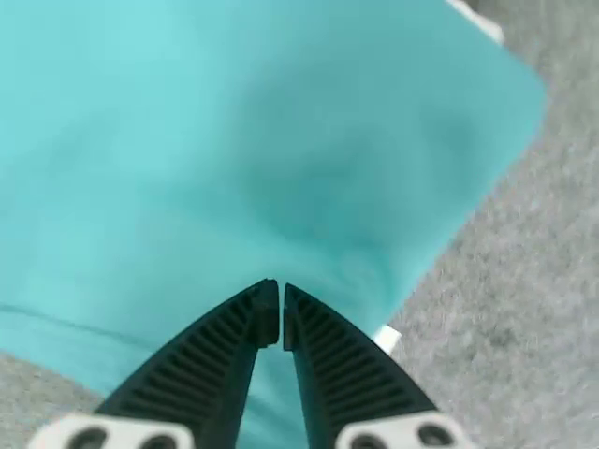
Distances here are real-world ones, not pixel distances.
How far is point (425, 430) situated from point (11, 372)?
23.9 centimetres

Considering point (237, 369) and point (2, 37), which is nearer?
point (237, 369)

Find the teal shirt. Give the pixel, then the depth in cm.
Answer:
(244,139), 17.8 cm

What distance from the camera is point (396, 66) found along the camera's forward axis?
0.173 meters

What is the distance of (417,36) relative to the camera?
17.0cm

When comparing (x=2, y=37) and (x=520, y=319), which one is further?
(x=520, y=319)

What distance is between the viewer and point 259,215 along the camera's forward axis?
0.185 meters

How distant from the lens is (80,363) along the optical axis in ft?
0.627

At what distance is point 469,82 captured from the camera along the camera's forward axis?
0.174 m

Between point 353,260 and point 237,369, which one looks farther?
point 353,260

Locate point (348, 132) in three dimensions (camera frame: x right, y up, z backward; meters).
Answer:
(0.017, 0.039, -0.178)

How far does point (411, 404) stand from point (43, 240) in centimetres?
16.8

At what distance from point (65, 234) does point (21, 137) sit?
0.143 ft

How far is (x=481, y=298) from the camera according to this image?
22.3 cm

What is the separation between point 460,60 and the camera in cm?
17.3

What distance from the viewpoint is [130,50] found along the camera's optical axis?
17.1cm

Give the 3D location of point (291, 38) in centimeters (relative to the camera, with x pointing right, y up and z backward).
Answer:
(-0.7, 7.5, -17.1)

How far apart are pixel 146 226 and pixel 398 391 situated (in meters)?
0.134
